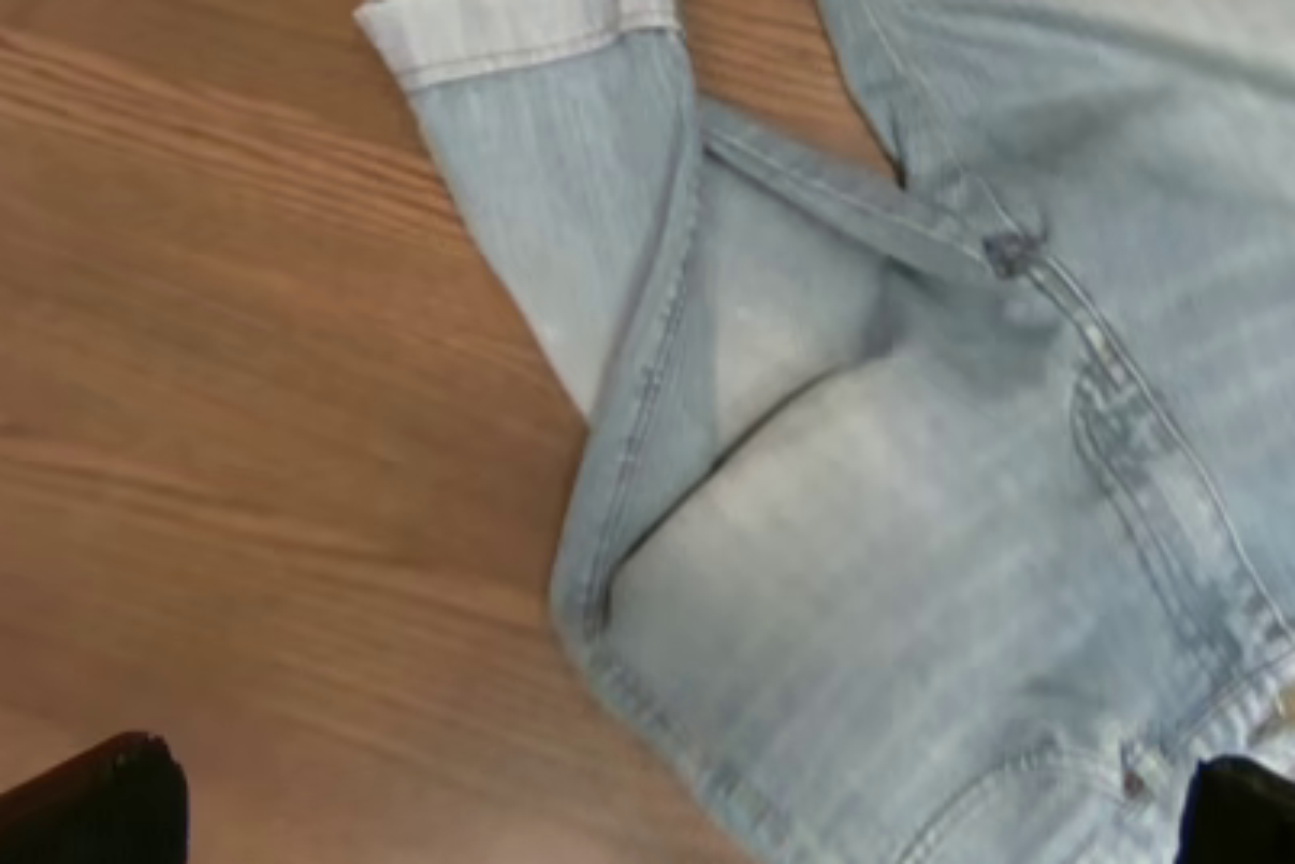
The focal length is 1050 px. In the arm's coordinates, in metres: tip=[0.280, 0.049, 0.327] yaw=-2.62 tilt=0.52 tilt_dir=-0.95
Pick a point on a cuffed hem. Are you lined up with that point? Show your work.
Cuffed hem: pixel (462, 20)
Where the gripper would land: (732, 555)
Offset right in the picture ≈ -0.107 m
Offset up in the picture ≈ 0.210 m
Picture right, in the arm's axes = (cos(yaw), sin(yaw)) = (cos(-2.62), sin(-2.62)) = (-0.867, -0.498)
Picture up, in the arm's axes = (-sin(yaw), cos(yaw)) = (0.498, -0.867)
Move = offset right * picture right + offset up * picture up = -0.107 * (-0.867, -0.498) + 0.210 * (0.498, -0.867) = (0.197, -0.129) m
Target = tip + move = (0.280, 0.049) + (0.197, -0.129) = (0.477, -0.080) m
Distance to move = sqrt(0.197^2 + (-0.129)^2) = 0.235 m
Lined up (within 0.02 m)? 0.235 >= 0.02, so no
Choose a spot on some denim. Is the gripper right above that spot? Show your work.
Denim: pixel (1154, 440)
Where the gripper would land: (732, 555)
Offset right in the picture ≈ 0.169 m
Offset up in the picture ≈ 0.048 m
Picture right, in the arm's axes = (cos(yaw), sin(yaw)) = (cos(-2.62), sin(-2.62)) = (-0.867, -0.498)
Picture up, in the arm's axes = (-sin(yaw), cos(yaw)) = (0.498, -0.867)
Move = offset right * picture right + offset up * picture up = 0.169 * (-0.867, -0.498) + 0.048 * (0.498, -0.867) = (-0.123, -0.126) m
Target = tip + move = (0.280, 0.049) + (-0.123, -0.126) = (0.157, -0.077) m
Distance to move = sqrt((-0.123)^2 + (-0.126)^2) = 0.176 m
Lined up (within 0.02 m)? 0.176 >= 0.02, so no
